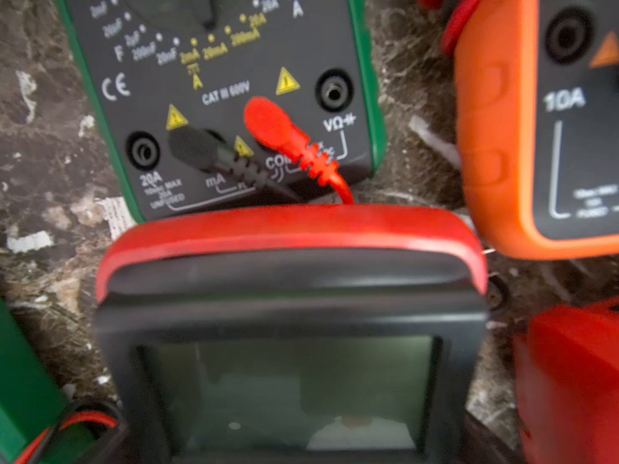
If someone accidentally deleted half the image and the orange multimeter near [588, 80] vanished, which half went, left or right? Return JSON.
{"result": "right"}
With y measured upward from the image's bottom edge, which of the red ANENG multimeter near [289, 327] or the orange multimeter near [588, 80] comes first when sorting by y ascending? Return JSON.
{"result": "the red ANENG multimeter"}
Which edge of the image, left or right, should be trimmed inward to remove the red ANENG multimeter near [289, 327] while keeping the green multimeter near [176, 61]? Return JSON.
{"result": "right"}
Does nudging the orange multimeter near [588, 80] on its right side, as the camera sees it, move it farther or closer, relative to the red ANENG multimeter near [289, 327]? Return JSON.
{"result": "closer"}
